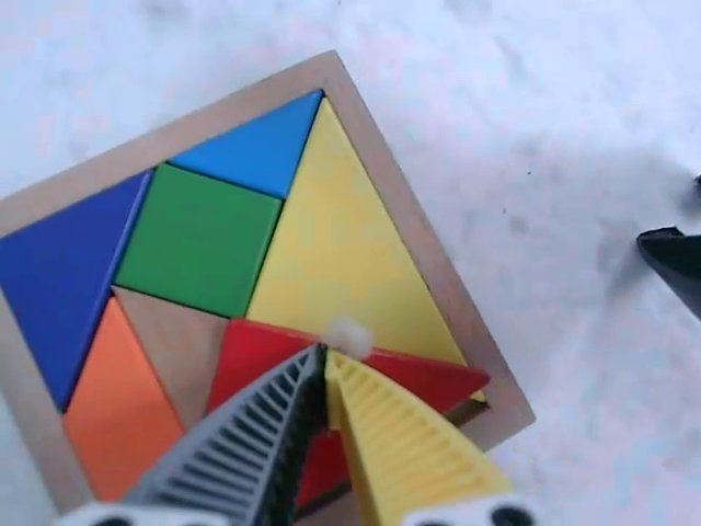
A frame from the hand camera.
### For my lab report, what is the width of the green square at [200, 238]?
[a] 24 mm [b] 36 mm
[b] 36 mm

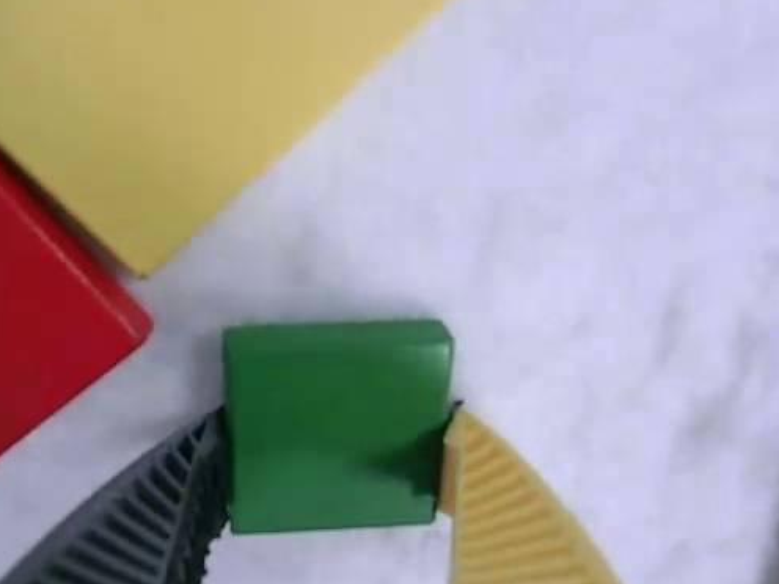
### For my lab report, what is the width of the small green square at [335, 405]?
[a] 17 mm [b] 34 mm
[b] 34 mm

